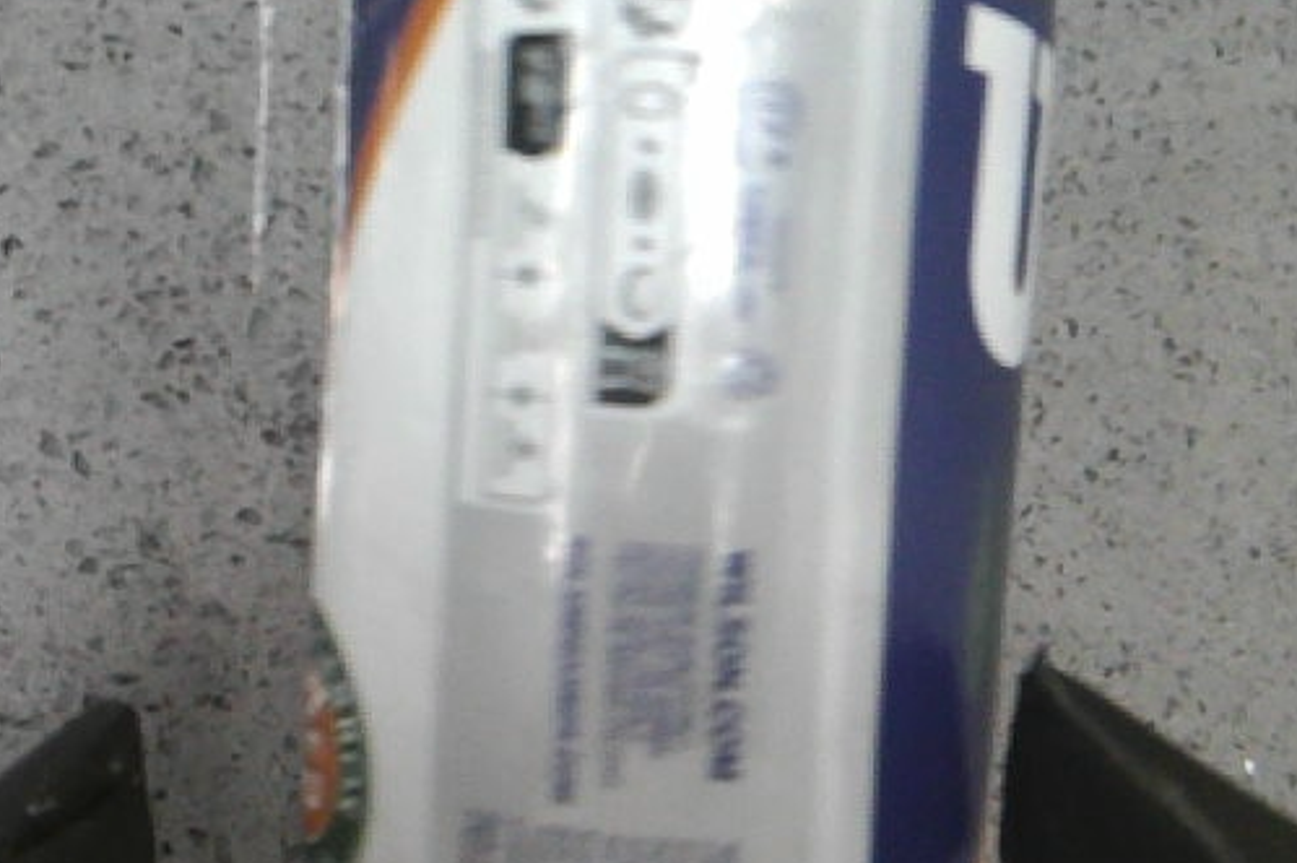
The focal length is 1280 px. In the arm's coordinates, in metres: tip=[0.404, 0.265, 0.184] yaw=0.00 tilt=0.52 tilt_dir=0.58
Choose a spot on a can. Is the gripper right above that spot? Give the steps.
Can: pixel (687, 269)
Spot straight below the gripper: (588, 784)
Gap right in the picture ≈ -0.008 m (measured parallel to the ground, though from here the point appears right of the landing spot)
Gap up in the picture ≈ 0.045 m
Picture right, in the arm's axes = (cos(yaw), sin(yaw)) = (cos(0.00), sin(0.00)) = (1.000, 0.000)
Picture up, in the arm's axes = (-sin(yaw), cos(yaw)) = (0.000, 1.000)
Move = gap right × picture right + gap up × picture up = -0.008 × (1.000, 0.000) + 0.045 × (0.000, 1.000) = (-0.008, 0.045) m
New position = tip + move = (0.404, 0.265) + (-0.008, 0.045) = (0.396, 0.310) m
Length of the move = √((-0.008)² + 0.045²) = 0.046 m
Lined up (within 0.02 m)? 0.046 ≥ 0.02, so no
